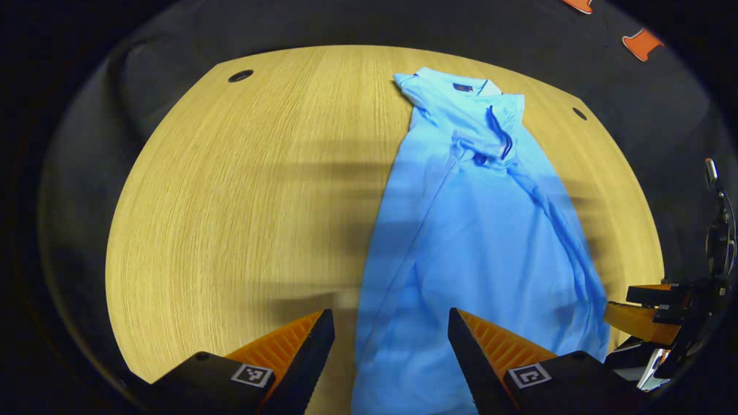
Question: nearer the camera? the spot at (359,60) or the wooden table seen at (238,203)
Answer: The wooden table seen at (238,203).

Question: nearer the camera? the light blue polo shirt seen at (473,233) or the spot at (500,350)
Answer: The spot at (500,350).

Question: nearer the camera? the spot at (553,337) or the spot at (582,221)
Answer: The spot at (553,337).

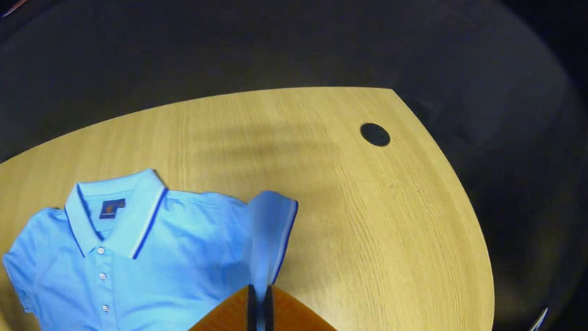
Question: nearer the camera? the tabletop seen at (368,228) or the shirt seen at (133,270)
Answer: The shirt.

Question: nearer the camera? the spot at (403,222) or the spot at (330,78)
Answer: The spot at (403,222).

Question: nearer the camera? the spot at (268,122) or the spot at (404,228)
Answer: The spot at (404,228).

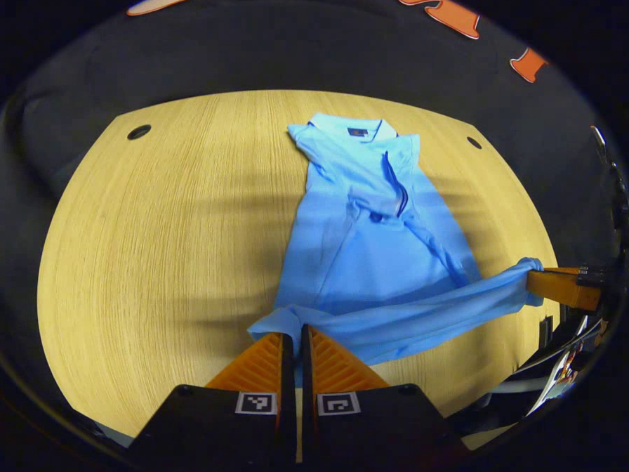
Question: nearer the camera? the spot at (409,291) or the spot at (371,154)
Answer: The spot at (409,291).

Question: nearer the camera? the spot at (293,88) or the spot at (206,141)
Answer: The spot at (206,141).

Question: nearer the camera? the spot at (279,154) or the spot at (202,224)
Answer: The spot at (202,224).

